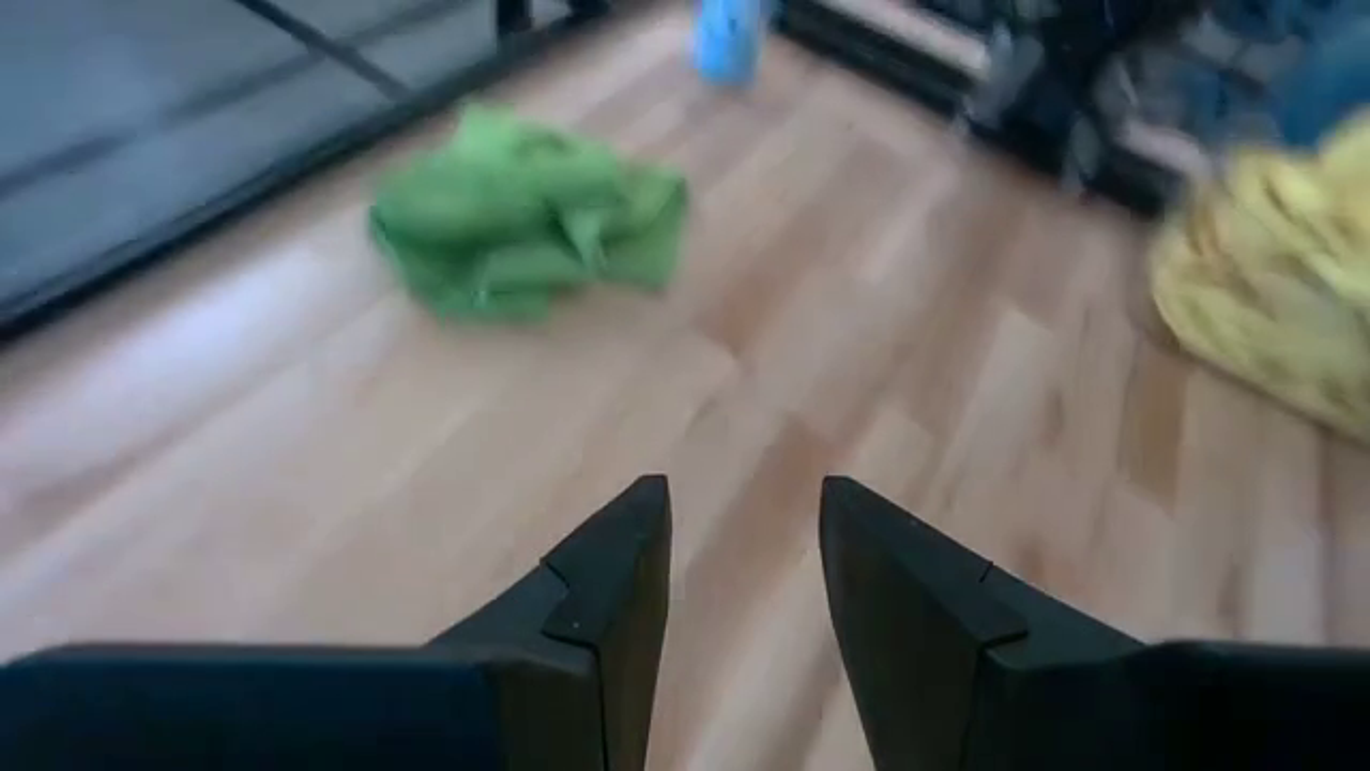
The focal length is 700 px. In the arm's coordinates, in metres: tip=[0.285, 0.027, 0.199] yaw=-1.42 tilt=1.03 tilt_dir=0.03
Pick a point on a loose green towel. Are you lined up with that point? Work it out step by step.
Loose green towel: pixel (519, 217)
Spot straight below the gripper: (611, 769)
Gap right in the picture ≈ -0.077 m
Gap up in the picture ≈ 0.267 m
Picture right, in the arm's axes = (cos(yaw), sin(yaw)) = (cos(-1.42), sin(-1.42)) = (0.150, -0.989)
Picture up, in the arm's axes = (-sin(yaw), cos(yaw)) = (0.989, 0.150)
Move = gap right × picture right + gap up × picture up = -0.077 × (0.150, -0.989) + 0.267 × (0.989, 0.150) = (0.253, 0.116) m
New position = tip + move = (0.285, 0.027) + (0.253, 0.116) = (0.538, 0.143) m
Length of the move = √(0.253² + 0.116²) = 0.278 m
Lined up (within 0.02 m)? 0.278 ≥ 0.02, so no
